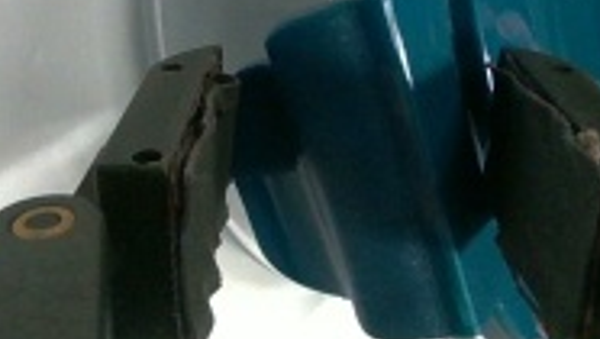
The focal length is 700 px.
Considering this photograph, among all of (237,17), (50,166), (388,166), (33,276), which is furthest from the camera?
(237,17)

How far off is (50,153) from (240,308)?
0.061 m

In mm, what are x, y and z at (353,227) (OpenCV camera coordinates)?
(6, 7, 86)

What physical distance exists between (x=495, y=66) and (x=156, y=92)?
44mm

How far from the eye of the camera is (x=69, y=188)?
12.5 cm

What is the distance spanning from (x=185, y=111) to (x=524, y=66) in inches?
1.68

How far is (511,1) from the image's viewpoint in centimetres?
10.1

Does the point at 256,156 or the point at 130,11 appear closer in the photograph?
the point at 256,156

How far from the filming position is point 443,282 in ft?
0.280

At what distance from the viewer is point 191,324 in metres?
0.078

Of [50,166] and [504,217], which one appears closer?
[504,217]

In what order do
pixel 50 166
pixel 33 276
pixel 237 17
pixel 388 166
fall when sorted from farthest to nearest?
pixel 237 17 > pixel 50 166 > pixel 388 166 > pixel 33 276

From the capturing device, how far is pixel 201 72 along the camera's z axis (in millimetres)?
91

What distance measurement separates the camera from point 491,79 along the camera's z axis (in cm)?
9.2

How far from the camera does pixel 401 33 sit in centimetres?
7.5

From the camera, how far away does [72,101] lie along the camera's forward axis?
0.125 m

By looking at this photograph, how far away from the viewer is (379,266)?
8.7cm

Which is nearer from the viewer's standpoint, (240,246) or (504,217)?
(504,217)

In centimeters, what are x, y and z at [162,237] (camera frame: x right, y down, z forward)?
(-1.4, 0.7, 7.2)

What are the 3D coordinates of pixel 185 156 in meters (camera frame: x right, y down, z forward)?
(-0.012, -0.002, 0.075)

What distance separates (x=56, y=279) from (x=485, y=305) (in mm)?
54

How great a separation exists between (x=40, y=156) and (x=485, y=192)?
7.4 cm
